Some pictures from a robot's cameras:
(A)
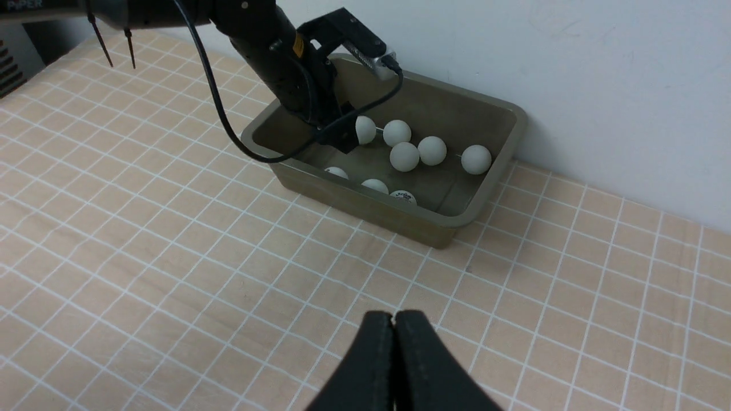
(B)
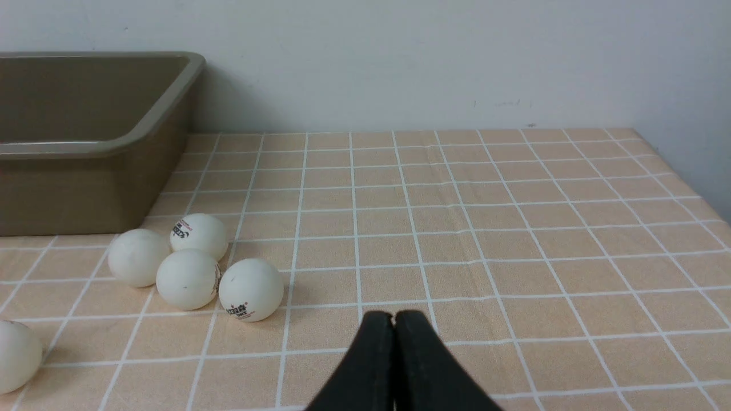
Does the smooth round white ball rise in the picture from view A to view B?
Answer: No.
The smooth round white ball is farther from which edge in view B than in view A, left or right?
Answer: Right.
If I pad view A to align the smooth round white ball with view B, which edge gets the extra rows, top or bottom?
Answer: Top.
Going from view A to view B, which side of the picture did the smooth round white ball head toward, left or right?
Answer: Left.
